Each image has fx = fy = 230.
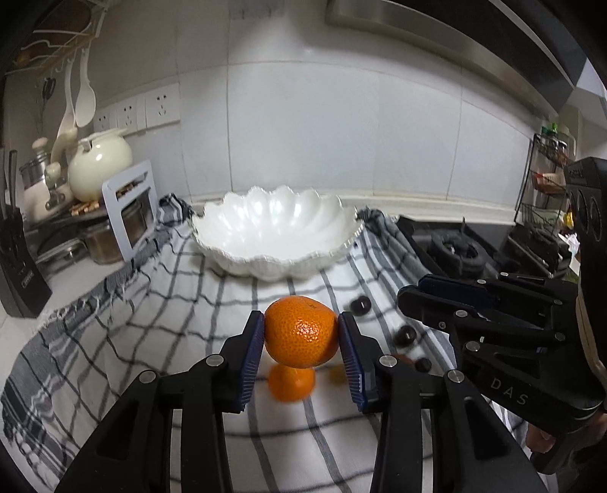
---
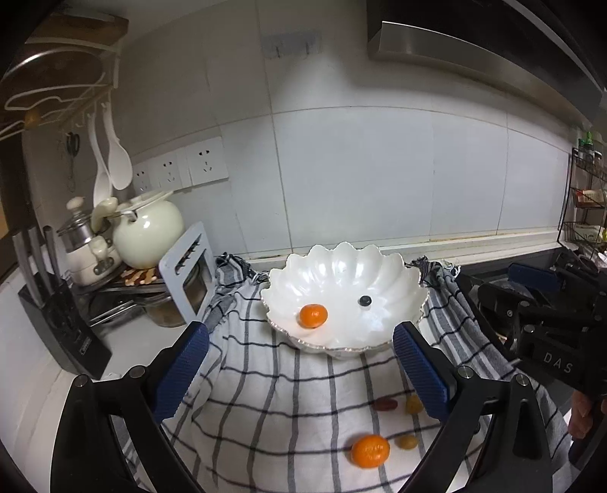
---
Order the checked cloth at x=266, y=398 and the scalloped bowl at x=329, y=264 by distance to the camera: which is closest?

the checked cloth

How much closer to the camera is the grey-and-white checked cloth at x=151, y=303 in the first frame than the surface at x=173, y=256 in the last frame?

0.056 metres

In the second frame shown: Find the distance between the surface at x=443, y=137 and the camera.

0.383 metres

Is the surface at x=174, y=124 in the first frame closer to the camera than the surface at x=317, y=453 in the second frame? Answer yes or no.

no

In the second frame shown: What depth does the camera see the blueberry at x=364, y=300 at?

0.408 metres

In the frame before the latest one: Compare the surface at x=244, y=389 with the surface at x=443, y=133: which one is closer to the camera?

the surface at x=244, y=389

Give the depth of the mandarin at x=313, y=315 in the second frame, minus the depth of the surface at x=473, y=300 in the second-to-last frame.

0.245 metres

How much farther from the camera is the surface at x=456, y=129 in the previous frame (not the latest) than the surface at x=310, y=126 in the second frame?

0.061 metres

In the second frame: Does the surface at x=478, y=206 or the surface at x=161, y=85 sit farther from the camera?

the surface at x=478, y=206

